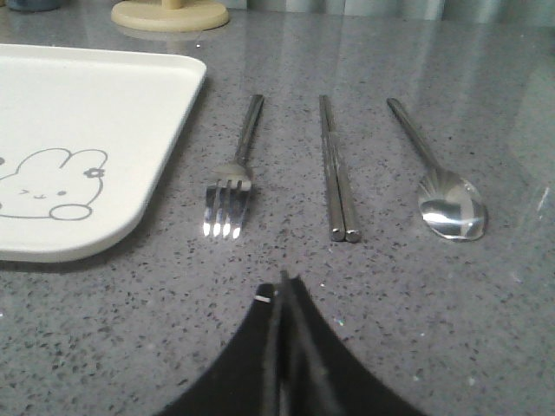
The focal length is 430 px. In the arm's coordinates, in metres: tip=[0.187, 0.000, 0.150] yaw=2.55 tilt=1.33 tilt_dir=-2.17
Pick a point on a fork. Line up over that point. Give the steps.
Fork: at (228, 191)
Where the gripper would land: (284, 408)
Gap right in the picture: about -0.028 m
Gap up in the picture: about 0.113 m
Picture right, in the arm's axes = (cos(yaw), sin(yaw)) = (cos(2.55), sin(2.55)) = (-0.830, 0.558)
Picture up, in the arm's axes = (-sin(yaw), cos(yaw)) = (-0.558, -0.830)
Move = gap right * picture right + gap up * picture up = -0.028 * (-0.830, 0.558) + 0.113 * (-0.558, -0.830) = (-0.040, -0.109) m
Goal = tip + move = (0.187, 0.000) + (-0.040, -0.109) = (0.147, -0.109) m
Distance to move = sqrt((-0.040)^2 + (-0.109)^2) = 0.116 m
Already lined up (within 0.02 m)? 0.116 >= 0.02, so no
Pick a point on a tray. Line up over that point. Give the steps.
Tray: at (93, 119)
Where the gripper would land: (284, 408)
Gap right in the picture: about -0.133 m
Gap up in the picture: about 0.208 m
Picture right, in the arm's axes = (cos(yaw), sin(yaw)) = (cos(2.55), sin(2.55)) = (-0.830, 0.558)
Picture up, in the arm's axes = (-sin(yaw), cos(yaw)) = (-0.558, -0.830)
Move = gap right * picture right + gap up * picture up = -0.133 * (-0.830, 0.558) + 0.208 * (-0.558, -0.830) = (-0.006, -0.247) m
Goal = tip + move = (0.187, 0.000) + (-0.006, -0.247) = (0.181, -0.247) m
Distance to move = sqrt((-0.006)^2 + (-0.247)^2) = 0.247 m
Already lined up (within 0.02 m)? 0.247 >= 0.02, so no
